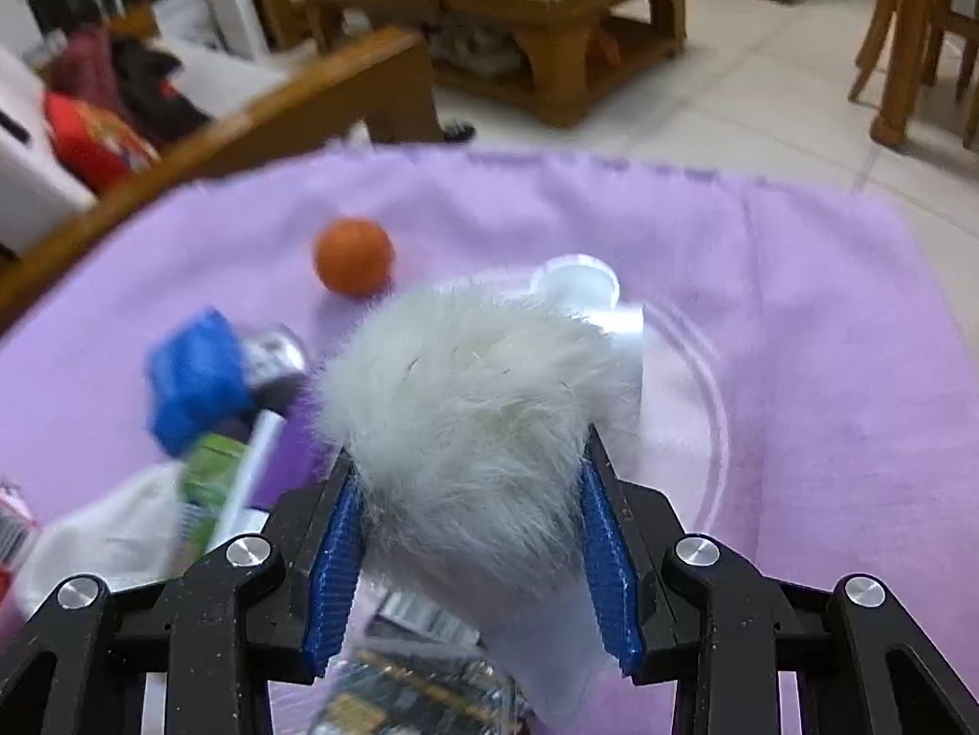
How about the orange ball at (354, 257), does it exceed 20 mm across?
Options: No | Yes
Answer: Yes
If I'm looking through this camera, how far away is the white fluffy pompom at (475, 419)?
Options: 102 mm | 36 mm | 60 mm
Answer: 102 mm
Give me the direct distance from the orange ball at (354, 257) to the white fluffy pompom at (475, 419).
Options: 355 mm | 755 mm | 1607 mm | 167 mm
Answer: 167 mm
